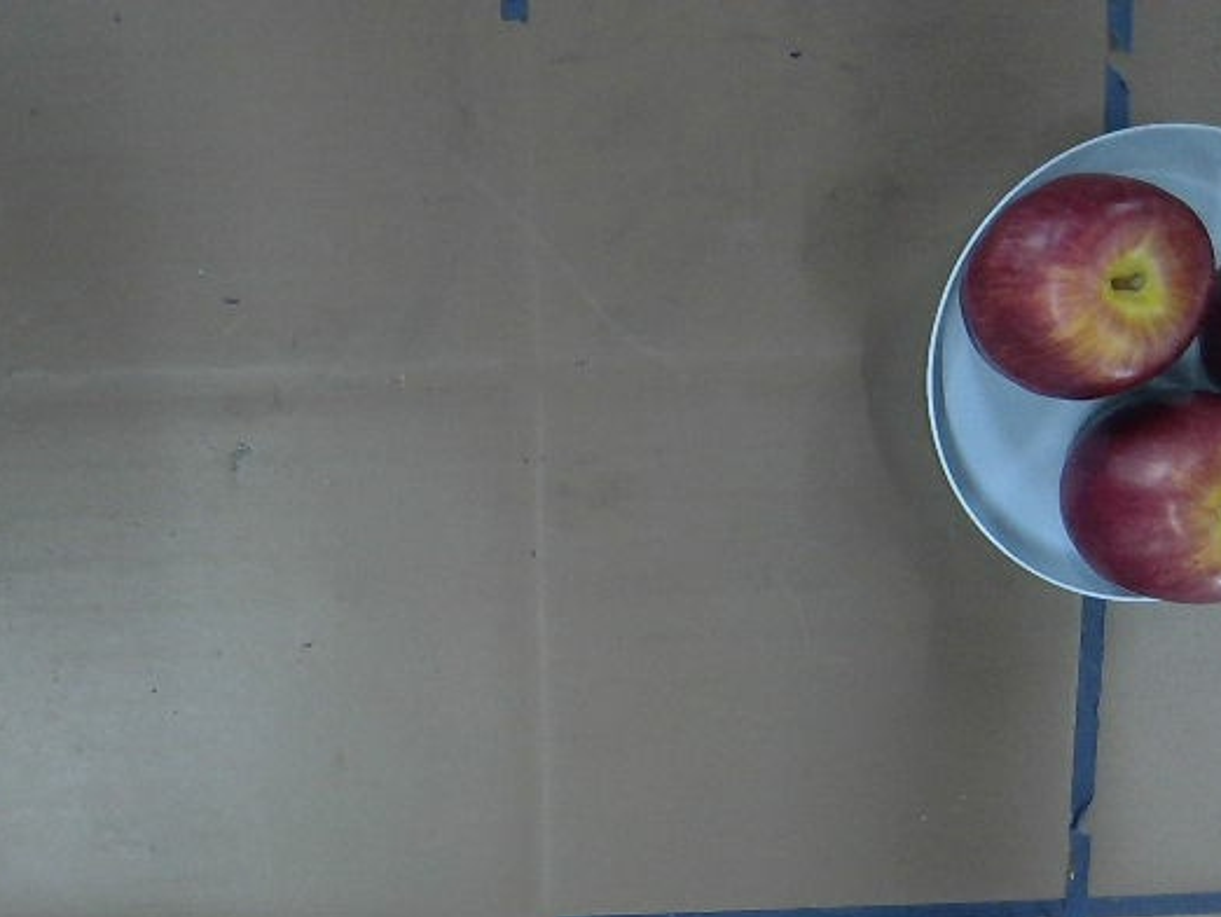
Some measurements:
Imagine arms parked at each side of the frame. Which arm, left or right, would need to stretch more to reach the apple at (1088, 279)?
Left

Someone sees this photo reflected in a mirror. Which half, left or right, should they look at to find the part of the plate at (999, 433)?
Left

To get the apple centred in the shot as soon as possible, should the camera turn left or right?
Right

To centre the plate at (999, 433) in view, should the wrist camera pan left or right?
Right

